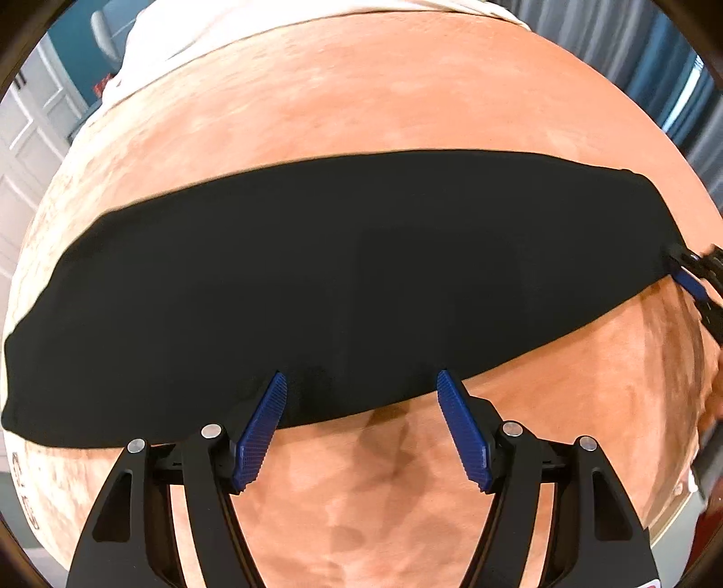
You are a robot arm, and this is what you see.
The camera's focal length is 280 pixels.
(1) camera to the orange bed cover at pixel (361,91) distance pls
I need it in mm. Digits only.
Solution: 248
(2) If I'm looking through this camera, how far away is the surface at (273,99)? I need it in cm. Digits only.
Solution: 25.7
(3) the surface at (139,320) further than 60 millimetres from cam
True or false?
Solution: true
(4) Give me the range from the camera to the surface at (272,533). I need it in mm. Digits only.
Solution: 110
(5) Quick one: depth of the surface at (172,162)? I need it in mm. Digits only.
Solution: 233
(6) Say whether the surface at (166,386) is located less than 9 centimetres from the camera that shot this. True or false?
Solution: false
